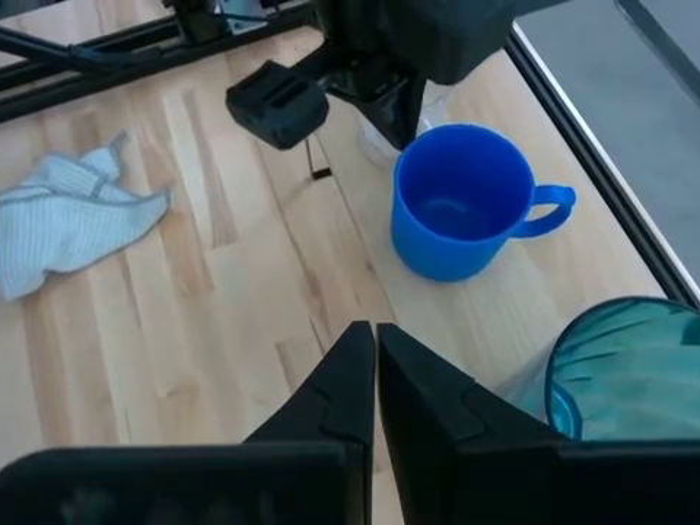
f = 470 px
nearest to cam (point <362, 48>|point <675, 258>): Point <362, 48>.
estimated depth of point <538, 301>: 20.7 inches.
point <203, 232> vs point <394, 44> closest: Point <394, 44>.
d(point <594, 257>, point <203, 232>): 17.7 inches.
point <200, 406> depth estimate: 19.1 inches.
